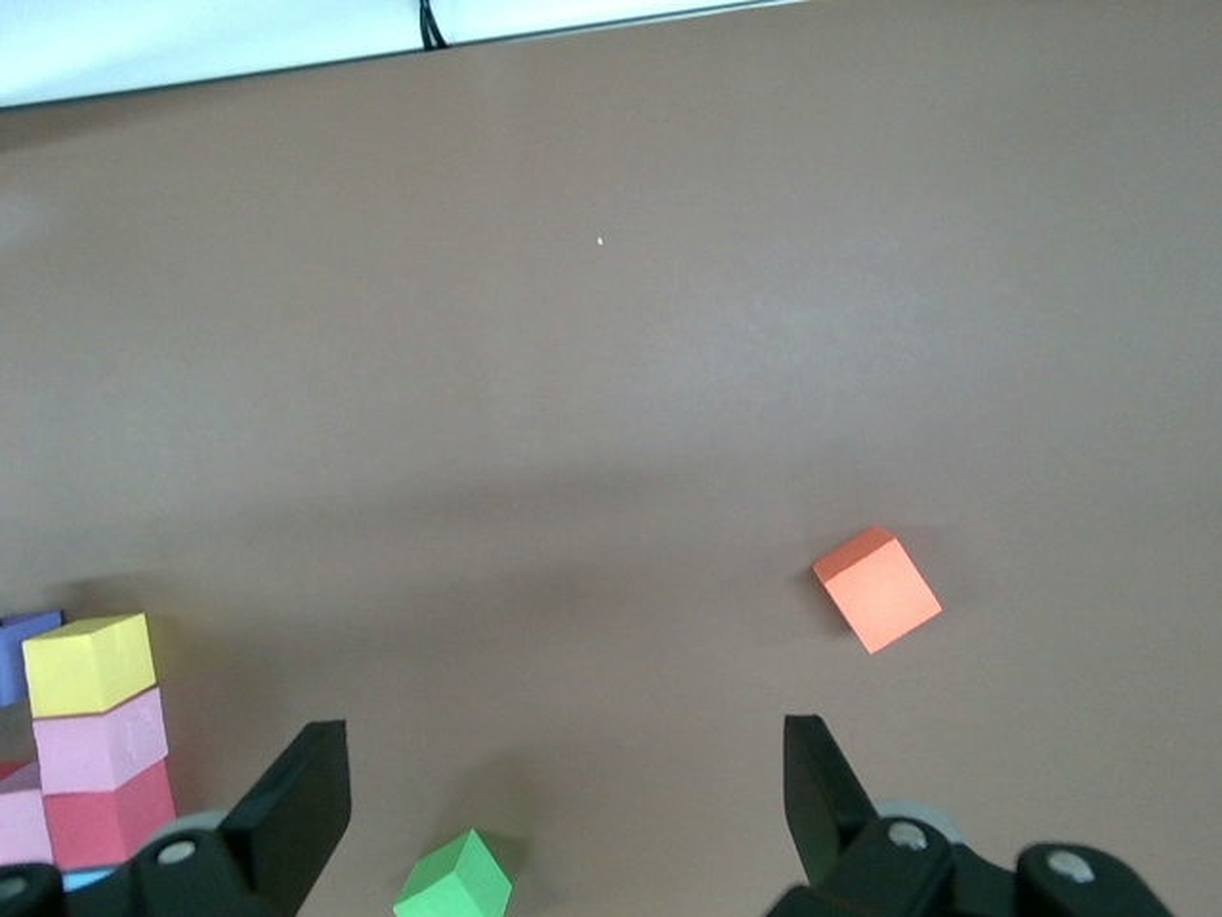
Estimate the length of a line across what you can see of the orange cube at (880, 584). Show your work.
Actual size ≈ 6.1 cm
Edge pixels: (841, 610), (913, 563)
Size in pixels = √((913 - 841)² + (610 - 563)²) = 86 px
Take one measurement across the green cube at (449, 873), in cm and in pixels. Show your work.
Actual size ≈ 7.4 cm
Edge pixels: (411, 873), (503, 873)
Size in pixels = 503 - 411 = 92 px
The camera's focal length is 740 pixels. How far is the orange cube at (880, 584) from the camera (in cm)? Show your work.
Depth = focal length · actual size / size in pixels = 740 · 6.1 / 86 = 52.5 cm
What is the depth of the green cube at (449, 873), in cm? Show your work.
Depth = focal length · actual size / size in pixels = 740 · 7.4 / 92 = 59.5 cm
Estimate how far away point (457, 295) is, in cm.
58.6
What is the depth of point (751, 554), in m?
0.59
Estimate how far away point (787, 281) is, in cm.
56.6
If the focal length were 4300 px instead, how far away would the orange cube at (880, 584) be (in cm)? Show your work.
Depth = focal length · actual size / size in pixels = 4300 · 6.1 / 86 = 305.0 cm
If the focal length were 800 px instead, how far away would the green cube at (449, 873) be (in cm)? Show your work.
Depth = focal length · actual size / size in pixels = 800 · 7.4 / 92 = 64.3 cm
